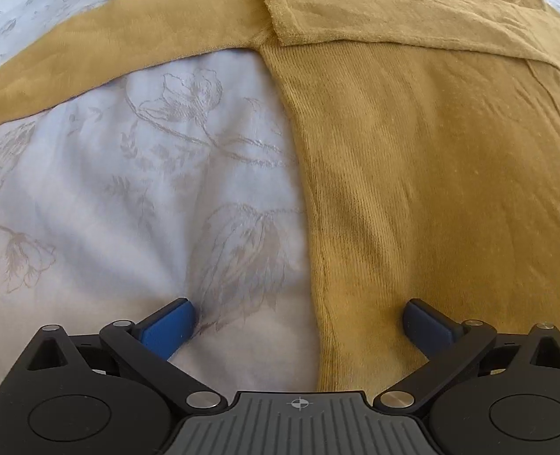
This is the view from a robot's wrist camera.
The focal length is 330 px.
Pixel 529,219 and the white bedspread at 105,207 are 8.3 inches apart.
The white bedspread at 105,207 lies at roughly 5.6 inches from the camera.
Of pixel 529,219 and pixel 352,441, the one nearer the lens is pixel 352,441.
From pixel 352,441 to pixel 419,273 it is 3.6 inches.
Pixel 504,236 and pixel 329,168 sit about 3.5 inches from each other.
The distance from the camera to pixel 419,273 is 5.0 inches.
